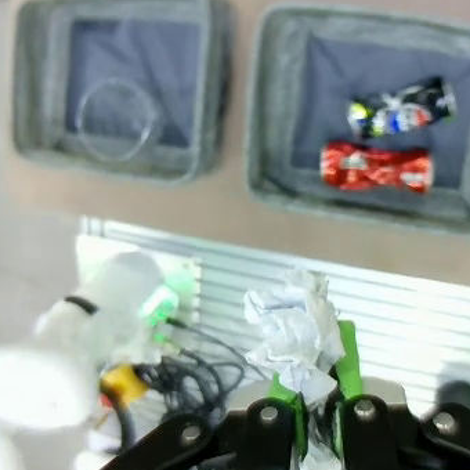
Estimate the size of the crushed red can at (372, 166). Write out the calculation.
Physical size ≈ 12.2 cm
Edges: (321, 165), (431, 169)
Apparent size = √((431 − 321)² + (169 − 165)²) = 110 px
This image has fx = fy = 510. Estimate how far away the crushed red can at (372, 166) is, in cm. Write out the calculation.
Distance = focal length × physical size ÷ apparent size = 510 × 12.2 ÷ 110 = 56.6 cm
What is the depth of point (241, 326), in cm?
87.2
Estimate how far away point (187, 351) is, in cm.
88.2
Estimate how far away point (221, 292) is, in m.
0.86
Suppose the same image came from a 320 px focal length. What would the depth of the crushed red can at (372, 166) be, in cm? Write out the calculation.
Distance = focal length × physical size ÷ apparent size = 320 × 12.2 ÷ 110 = 35.5 cm
